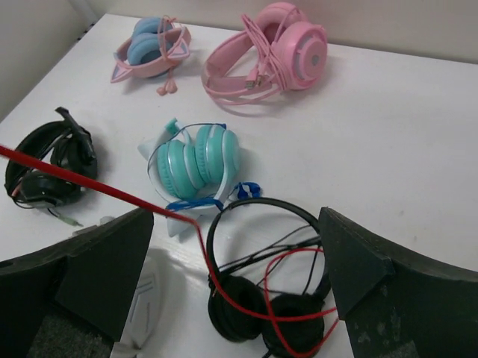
If someone looked at this image through the back of the sheet, on which side of the headphones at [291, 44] would they see the black headset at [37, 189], right or left?

right

If the headphones and the black headset swapped places, which way would the black headset have to move across the image, left or right?

right

If pixel rows were numbered from the bottom of the photo upward, which of the headphones or the black headset would sit on a higher-numbered row?

the headphones

